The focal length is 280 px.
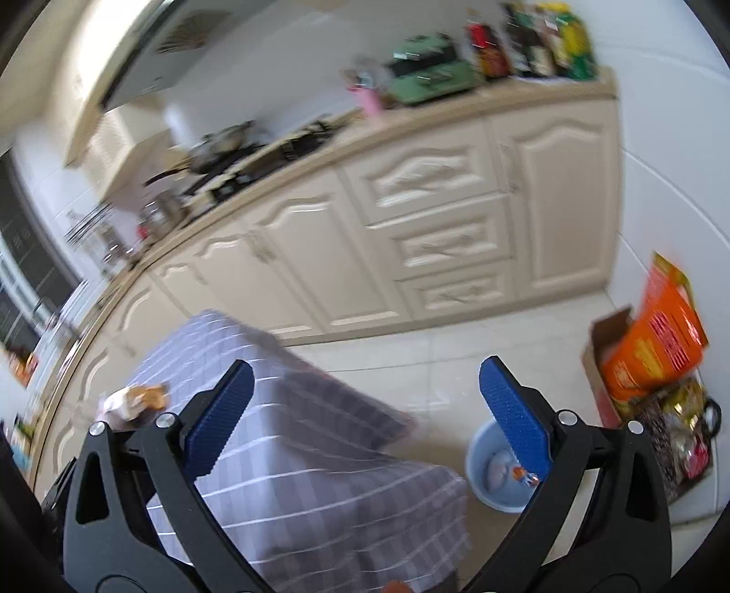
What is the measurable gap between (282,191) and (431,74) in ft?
1.793

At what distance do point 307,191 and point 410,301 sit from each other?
0.533 metres

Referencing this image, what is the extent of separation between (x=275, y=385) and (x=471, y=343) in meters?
0.888

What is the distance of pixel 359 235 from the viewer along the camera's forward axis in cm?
86.1

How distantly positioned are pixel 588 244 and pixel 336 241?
2.774ft

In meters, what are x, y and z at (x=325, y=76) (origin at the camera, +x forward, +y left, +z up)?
(0.983, 0.183, 0.893)

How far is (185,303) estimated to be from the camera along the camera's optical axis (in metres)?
1.317

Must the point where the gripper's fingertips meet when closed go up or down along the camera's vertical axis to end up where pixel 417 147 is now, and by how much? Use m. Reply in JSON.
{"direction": "up", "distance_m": 0.372}

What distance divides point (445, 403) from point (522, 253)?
55.9 cm

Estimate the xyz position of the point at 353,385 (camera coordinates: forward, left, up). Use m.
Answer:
(1.085, 0.053, -0.420)

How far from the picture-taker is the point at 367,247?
88.7 centimetres

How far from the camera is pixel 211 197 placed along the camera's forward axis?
1.107 metres

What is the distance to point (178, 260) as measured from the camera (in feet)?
3.561

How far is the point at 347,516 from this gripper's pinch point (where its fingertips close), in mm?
184

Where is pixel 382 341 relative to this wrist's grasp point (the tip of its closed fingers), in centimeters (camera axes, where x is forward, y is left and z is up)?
(106.9, -6.4, -22.2)

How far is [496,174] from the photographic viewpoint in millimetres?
647

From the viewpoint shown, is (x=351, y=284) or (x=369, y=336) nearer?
(x=351, y=284)

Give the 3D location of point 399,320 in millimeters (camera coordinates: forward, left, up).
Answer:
(1112, -131, -154)

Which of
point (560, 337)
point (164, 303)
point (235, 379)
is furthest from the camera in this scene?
point (164, 303)

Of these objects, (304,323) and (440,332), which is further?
(304,323)

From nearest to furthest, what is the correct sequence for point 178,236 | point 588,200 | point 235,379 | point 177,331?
point 235,379, point 177,331, point 588,200, point 178,236

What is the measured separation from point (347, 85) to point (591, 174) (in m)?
1.002

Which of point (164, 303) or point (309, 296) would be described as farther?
point (164, 303)

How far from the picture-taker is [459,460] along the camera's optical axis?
70.5 cm

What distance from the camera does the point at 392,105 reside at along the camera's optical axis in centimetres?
95.6

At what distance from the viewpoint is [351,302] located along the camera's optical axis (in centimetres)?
108.5

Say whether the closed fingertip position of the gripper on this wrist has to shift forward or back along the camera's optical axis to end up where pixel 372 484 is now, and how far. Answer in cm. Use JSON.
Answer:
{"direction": "forward", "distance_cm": 9.9}
